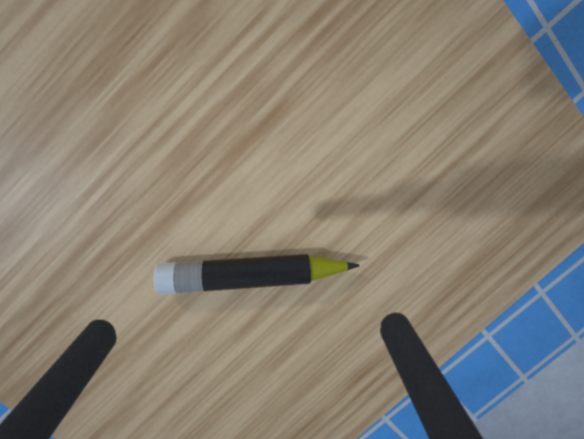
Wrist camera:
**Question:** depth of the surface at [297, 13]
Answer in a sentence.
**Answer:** In camera coordinates, the surface at [297, 13] has a depth of 7.2 inches.

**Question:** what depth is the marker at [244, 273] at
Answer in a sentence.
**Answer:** The camera depth at the marker at [244, 273] is 7.7 inches.

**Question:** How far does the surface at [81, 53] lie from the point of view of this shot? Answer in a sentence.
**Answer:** As far as I can tell, the surface at [81, 53] is 6.9 inches from the camera.

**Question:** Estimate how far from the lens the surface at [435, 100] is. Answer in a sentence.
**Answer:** In camera coordinates, the surface at [435, 100] has a depth of 7.9 inches.

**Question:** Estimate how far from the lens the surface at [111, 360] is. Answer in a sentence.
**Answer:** The distance between the lens and the surface at [111, 360] is 8.6 inches.

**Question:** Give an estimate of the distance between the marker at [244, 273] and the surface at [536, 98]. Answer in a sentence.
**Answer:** Between the marker at [244, 273] and the surface at [536, 98], the distance is 8.0 inches.

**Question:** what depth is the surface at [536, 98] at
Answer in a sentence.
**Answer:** Relative to the camera, the surface at [536, 98] sits at a depth of 8.2 inches.

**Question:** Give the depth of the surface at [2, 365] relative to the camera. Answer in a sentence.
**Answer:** From the lens, the surface at [2, 365] is about 8.3 inches away.

